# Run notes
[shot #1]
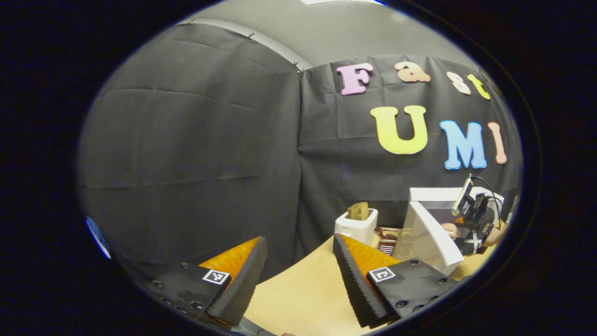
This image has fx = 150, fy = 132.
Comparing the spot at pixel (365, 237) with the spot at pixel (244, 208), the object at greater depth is the spot at pixel (244, 208).
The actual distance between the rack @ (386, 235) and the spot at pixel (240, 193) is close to 64 centimeters.
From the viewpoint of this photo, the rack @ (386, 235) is 42 centimeters away.
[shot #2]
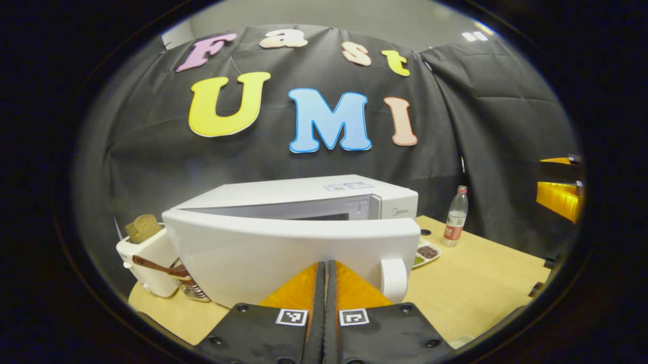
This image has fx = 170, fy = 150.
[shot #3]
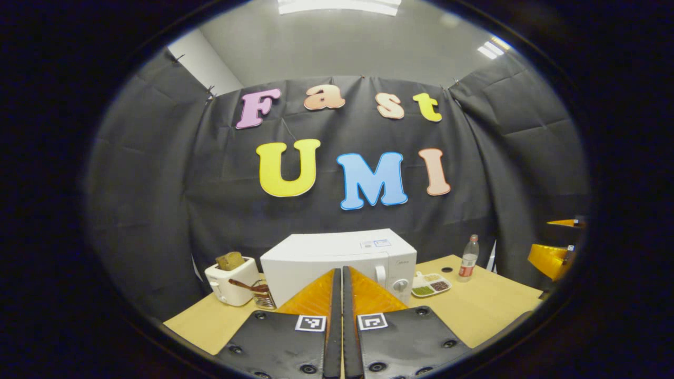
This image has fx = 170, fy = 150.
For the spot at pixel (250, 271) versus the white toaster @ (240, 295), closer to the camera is the white toaster @ (240, 295).
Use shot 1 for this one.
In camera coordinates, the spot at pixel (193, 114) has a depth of 46 centimeters.
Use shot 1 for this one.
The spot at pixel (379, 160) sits 73 centimeters from the camera.
